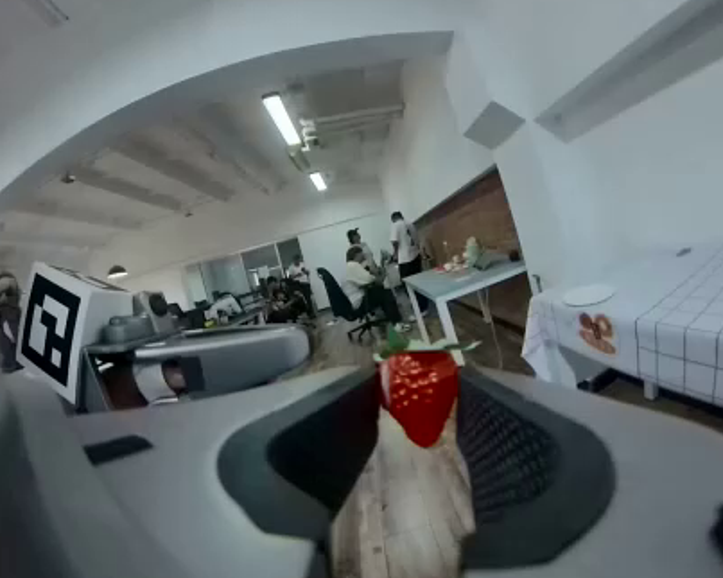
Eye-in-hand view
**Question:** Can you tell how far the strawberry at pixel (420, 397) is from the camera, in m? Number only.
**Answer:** 0.103

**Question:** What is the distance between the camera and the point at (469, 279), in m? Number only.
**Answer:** 1.521

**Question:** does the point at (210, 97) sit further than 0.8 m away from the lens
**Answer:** Yep.

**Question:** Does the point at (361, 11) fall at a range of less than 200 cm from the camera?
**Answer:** Yep.

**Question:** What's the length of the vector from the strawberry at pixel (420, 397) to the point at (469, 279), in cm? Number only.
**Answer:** 154.5

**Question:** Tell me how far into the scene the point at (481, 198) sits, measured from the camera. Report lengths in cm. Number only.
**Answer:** 165.1

